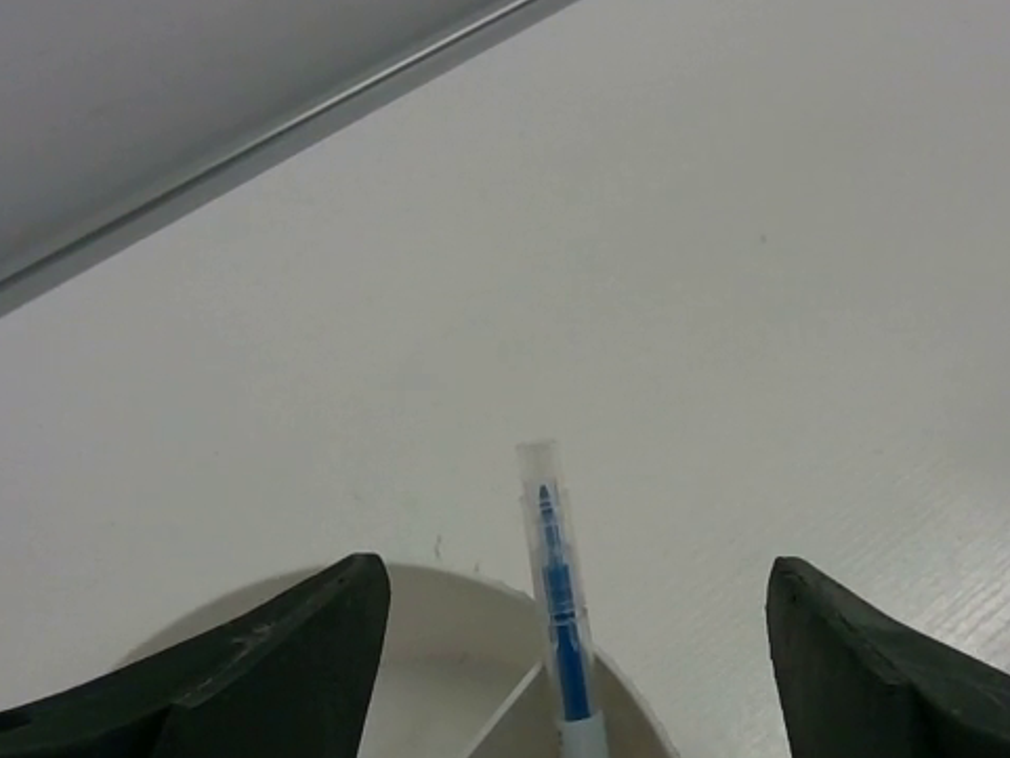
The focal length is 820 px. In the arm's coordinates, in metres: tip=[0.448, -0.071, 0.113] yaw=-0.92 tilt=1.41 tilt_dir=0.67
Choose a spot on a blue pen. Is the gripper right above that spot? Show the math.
Blue pen: pixel (567, 675)
Spot straight below the gripper: (576, 588)
Gap right in the picture ≈ -0.002 m
Gap up in the picture ≈ -0.014 m
Picture right, in the arm's axes = (cos(yaw), sin(yaw)) = (cos(-0.92), sin(-0.92)) = (0.606, -0.796)
Picture up, in the arm's axes = (-sin(yaw), cos(yaw)) = (0.796, 0.606)
Move = gap right × picture right + gap up × picture up = -0.002 × (0.606, -0.796) + (-0.014) × (0.796, 0.606) = (-0.012, -0.007) m
Target = tip + move = (0.448, -0.071) + (-0.012, -0.007) = (0.436, -0.078) m
Distance to move = √((-0.012)² + (-0.007)²) = 0.014 m
Lined up (within 0.02 m)? 0.014 < 0.02, so yes
